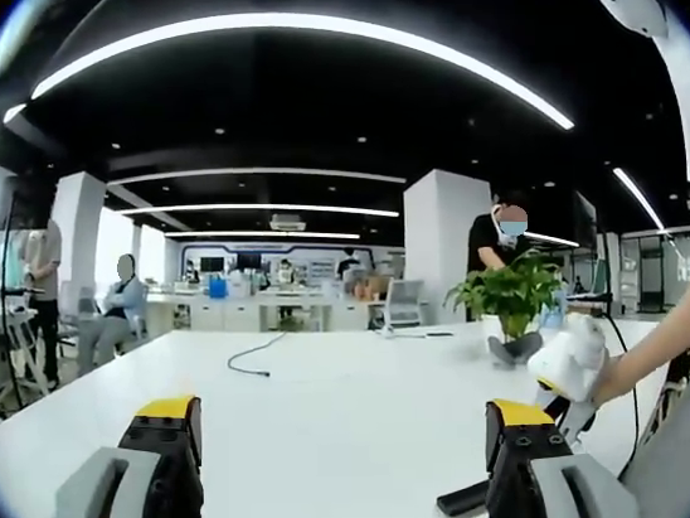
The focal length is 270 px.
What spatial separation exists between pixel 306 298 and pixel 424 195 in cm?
211.7

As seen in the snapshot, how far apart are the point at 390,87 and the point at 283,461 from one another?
97.30 inches

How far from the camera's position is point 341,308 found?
2867 mm

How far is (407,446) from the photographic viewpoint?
308mm

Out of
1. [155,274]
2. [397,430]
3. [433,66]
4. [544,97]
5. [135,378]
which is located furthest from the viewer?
[155,274]

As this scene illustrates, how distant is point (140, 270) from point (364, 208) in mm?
4941

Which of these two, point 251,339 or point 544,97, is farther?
point 544,97

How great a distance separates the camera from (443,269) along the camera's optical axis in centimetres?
307.5

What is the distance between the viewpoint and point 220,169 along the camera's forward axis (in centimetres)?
330.4

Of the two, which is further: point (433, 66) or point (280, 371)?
point (433, 66)

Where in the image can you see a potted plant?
[513,304]

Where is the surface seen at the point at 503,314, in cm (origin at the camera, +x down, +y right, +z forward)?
(16.4, 48.0, 69.5)

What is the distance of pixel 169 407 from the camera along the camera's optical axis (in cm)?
7.9

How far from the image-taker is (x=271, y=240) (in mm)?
5205

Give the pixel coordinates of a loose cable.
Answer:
[229, 363]

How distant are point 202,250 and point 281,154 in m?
3.152

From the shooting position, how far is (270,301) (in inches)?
112.78

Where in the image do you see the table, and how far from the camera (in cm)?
[309, 424], 38.5 cm

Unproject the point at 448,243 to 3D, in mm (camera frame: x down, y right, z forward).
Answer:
(-196, 1292, 3143)

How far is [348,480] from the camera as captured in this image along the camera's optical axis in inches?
9.37
